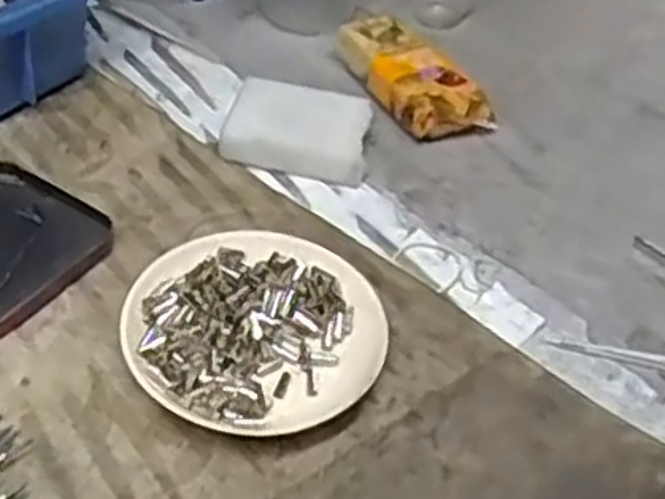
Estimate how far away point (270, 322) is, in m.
0.453
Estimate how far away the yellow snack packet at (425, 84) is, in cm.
62.4
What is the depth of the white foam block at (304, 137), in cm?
58.7
